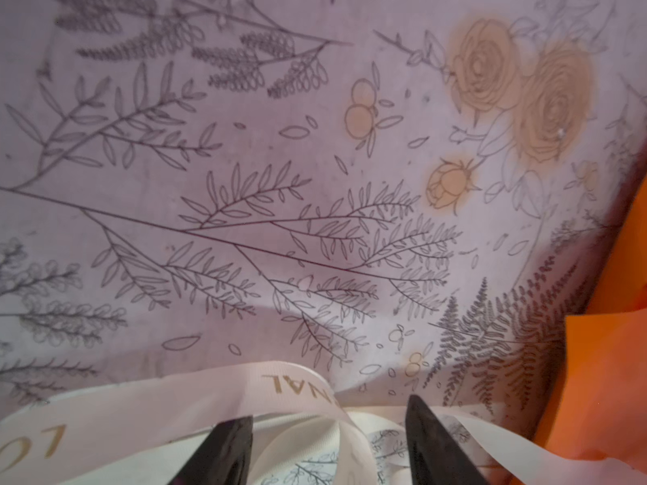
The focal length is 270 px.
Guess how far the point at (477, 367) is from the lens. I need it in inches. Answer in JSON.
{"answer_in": 5.8}
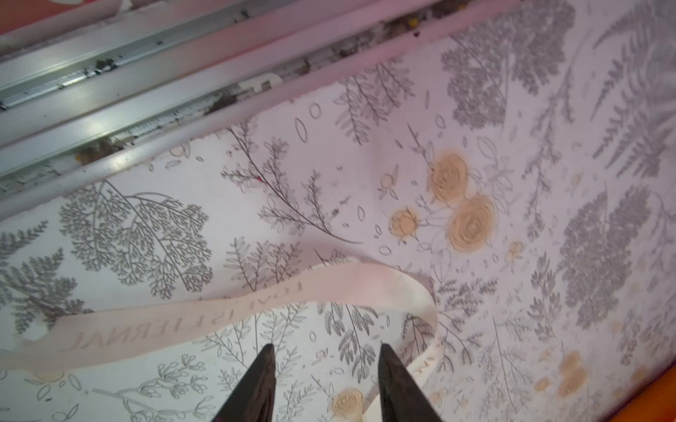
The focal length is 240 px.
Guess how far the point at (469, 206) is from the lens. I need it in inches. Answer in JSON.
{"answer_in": 6.4}
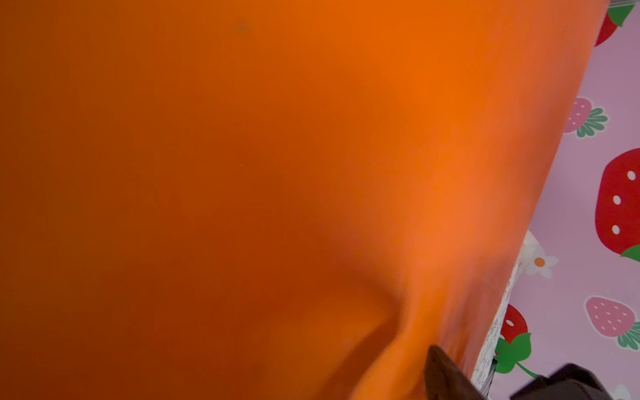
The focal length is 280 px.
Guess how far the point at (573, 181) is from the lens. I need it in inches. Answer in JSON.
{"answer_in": 21.2}
